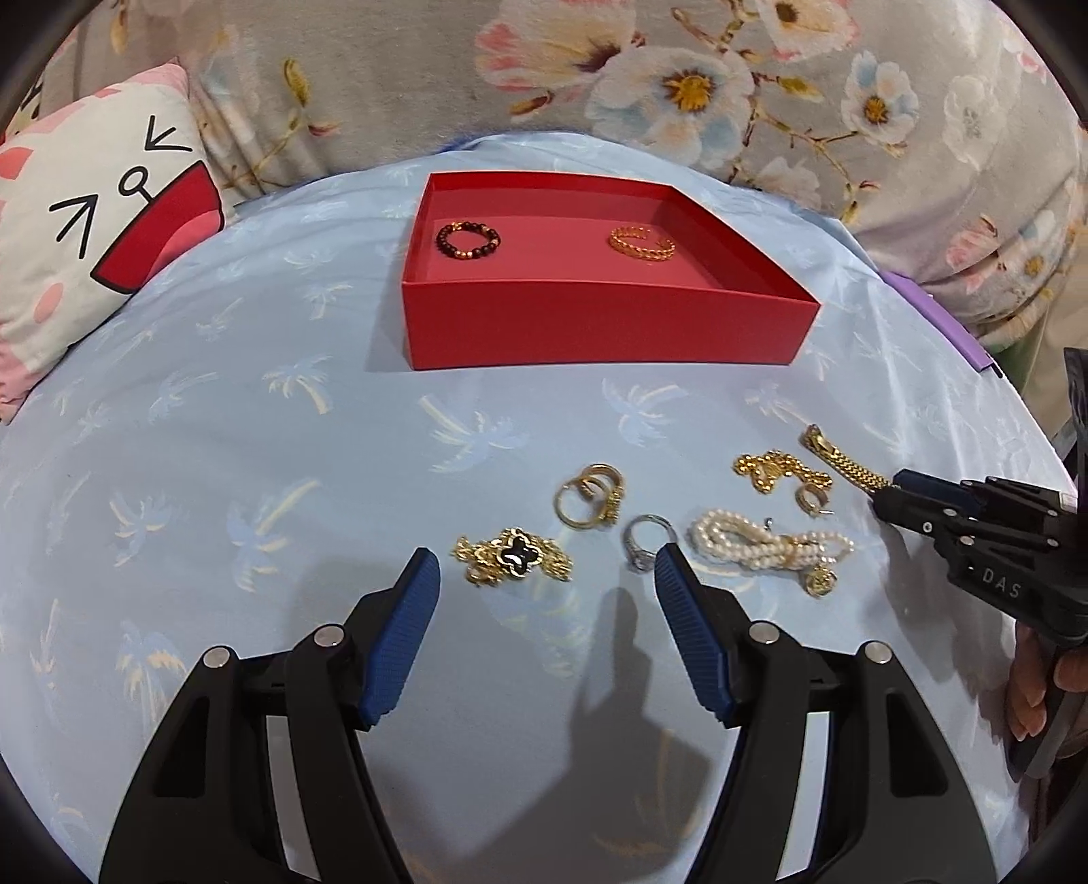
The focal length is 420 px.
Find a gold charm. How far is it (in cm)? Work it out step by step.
Position in the image: (504, 557)
Edge pixels: (458, 559), (564, 552)
Span in the image = sqrt((564 - 458)^2 + (559 - 552)^2) = 106 px
Actual span ≈ 3.6 cm
Depth = focal length * actual span / span in the image = 420 * 3.6 / 106 = 14.3 cm
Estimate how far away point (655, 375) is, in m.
0.217
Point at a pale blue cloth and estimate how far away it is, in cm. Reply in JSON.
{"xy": [239, 458], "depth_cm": 15.1}
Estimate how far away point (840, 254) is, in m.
0.431
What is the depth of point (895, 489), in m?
0.155
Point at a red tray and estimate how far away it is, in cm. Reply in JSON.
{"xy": [557, 296], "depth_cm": 18.3}
